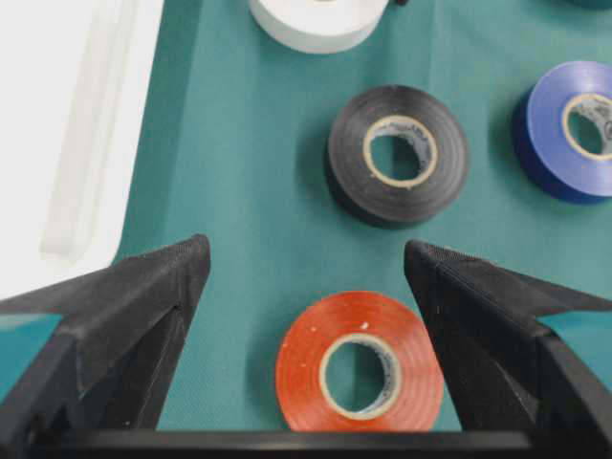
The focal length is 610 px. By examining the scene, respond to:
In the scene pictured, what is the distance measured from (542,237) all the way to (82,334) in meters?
0.27

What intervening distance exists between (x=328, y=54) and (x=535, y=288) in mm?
227

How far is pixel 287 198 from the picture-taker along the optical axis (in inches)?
11.64

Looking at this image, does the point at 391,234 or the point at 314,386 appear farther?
the point at 391,234

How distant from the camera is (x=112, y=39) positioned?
0.30m

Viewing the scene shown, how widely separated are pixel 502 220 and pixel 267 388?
14.5 cm

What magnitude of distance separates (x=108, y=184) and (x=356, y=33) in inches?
5.82

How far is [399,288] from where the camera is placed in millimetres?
293

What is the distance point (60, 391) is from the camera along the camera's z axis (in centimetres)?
9.0

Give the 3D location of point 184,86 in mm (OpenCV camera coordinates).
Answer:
(-55, -69, 301)

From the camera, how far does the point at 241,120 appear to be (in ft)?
0.99

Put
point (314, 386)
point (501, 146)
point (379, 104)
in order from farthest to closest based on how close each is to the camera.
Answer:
point (501, 146), point (379, 104), point (314, 386)

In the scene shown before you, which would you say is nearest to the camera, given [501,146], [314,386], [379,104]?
[314,386]

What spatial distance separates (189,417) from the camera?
0.869ft

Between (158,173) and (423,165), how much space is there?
12.9 centimetres

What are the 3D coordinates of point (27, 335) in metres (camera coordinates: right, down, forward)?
(-0.041, 0.017, 0.094)

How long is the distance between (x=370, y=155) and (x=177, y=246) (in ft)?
0.58

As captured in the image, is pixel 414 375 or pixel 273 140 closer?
pixel 414 375

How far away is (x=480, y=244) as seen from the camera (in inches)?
11.96

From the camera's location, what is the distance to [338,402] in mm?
275

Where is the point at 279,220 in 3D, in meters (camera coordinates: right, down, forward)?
(-0.008, -0.002, 0.293)

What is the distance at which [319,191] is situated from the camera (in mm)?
299

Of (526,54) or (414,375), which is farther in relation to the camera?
(526,54)
